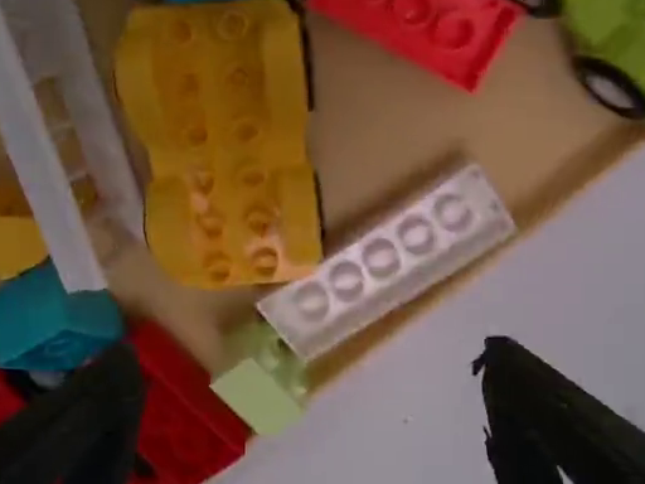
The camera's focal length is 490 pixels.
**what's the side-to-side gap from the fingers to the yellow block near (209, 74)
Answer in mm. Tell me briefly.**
Roughly 32 mm left for the yellow block near (209, 74).

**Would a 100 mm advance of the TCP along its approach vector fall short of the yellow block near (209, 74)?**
no

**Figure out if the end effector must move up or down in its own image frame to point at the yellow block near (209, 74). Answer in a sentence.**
That's a move up.

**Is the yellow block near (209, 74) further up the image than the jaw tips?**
Yes.

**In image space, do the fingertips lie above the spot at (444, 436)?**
Yes.

